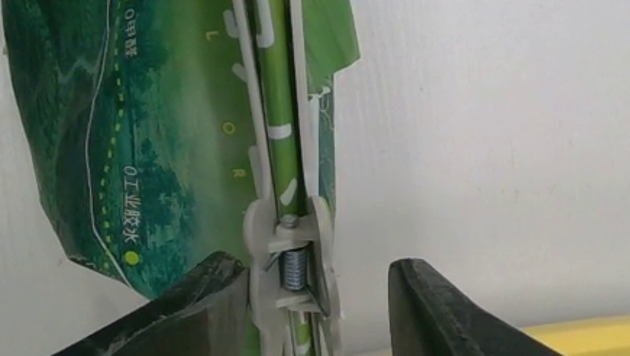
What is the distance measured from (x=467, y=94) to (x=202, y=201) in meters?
0.217

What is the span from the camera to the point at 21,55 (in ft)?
0.787

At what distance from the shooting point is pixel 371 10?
0.343 meters

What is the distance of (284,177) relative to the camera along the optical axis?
0.140 meters

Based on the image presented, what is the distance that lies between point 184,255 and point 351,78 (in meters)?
0.171

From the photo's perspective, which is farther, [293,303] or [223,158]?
[223,158]

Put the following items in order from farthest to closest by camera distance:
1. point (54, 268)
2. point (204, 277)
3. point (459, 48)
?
1. point (459, 48)
2. point (54, 268)
3. point (204, 277)

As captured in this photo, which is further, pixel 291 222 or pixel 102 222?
pixel 102 222

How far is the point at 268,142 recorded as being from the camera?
0.142 meters

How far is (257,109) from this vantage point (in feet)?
0.463

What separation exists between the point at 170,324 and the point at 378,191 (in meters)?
0.263

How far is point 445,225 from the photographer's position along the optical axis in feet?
1.196

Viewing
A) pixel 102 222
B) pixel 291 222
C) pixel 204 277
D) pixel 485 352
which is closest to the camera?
pixel 485 352

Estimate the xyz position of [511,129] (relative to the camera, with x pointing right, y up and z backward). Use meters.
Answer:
(0.119, 0.029, -0.374)

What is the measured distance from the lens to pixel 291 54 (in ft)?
0.457

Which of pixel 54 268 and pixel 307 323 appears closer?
pixel 307 323

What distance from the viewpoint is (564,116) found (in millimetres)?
385

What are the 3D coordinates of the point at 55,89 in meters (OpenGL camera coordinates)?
(-0.093, 0.032, -0.227)

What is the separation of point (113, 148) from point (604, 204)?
32.4 centimetres

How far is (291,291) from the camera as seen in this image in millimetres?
151

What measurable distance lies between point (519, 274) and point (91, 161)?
27.5cm

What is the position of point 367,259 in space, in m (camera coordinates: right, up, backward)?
(0.029, -0.046, -0.351)

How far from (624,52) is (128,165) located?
1.101 ft
